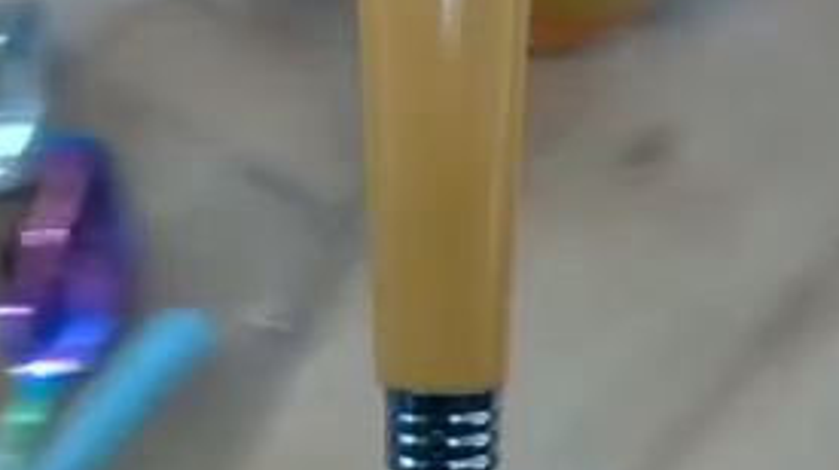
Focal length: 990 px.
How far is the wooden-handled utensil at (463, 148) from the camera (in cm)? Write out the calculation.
True span ≈ 1.4 cm
Opposite edges: (367, 148), (520, 148)
Span in pixels = 520 - 367 = 153 px
Distance from the camera = focal length × true span / span in pixels = 990 × 1.4 / 153 = 9.1 cm
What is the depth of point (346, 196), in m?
0.304
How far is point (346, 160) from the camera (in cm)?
30.6
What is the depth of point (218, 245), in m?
0.300
